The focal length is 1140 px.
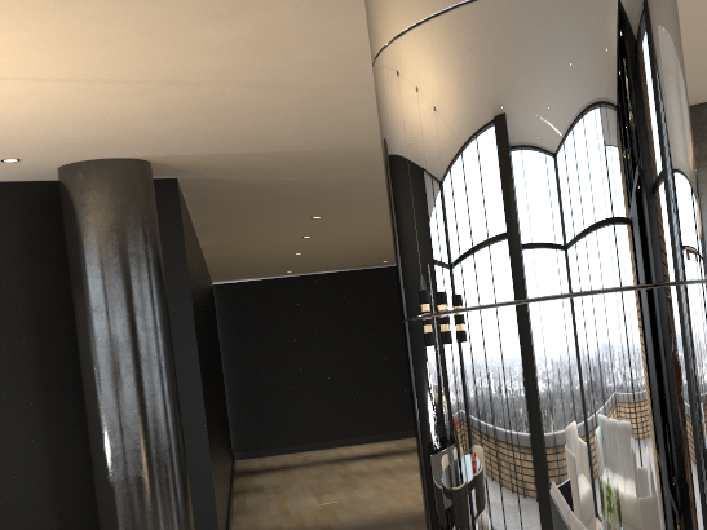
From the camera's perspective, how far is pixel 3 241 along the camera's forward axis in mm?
7292

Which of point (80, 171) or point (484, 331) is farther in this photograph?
point (80, 171)

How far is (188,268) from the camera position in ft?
25.7

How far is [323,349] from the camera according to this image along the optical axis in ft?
58.6

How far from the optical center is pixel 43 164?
6949mm

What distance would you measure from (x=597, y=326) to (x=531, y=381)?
170 mm

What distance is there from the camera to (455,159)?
229 cm

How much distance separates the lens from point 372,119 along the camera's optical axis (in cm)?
659

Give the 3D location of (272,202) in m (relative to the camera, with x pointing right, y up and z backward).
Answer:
(-0.66, 0.51, -9.53)

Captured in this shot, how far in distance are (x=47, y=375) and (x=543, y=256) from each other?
223 inches

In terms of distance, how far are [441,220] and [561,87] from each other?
377 mm

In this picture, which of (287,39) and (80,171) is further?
(80,171)

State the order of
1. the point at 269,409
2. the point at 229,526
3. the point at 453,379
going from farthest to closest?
the point at 269,409 → the point at 229,526 → the point at 453,379

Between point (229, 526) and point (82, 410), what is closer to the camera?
point (82, 410)

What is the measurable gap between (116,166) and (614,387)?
5.28 meters

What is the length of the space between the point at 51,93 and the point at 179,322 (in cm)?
268

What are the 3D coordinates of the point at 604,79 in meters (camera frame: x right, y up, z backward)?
(0.47, 0.35, -2.13)

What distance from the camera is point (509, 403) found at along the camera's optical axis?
2.20 m

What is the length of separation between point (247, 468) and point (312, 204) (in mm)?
7043

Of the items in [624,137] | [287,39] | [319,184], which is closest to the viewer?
[624,137]

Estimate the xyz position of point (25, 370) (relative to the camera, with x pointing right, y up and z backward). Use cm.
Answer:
(-202, -66, -725)

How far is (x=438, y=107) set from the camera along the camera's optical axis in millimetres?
2327

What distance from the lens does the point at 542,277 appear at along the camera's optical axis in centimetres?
215
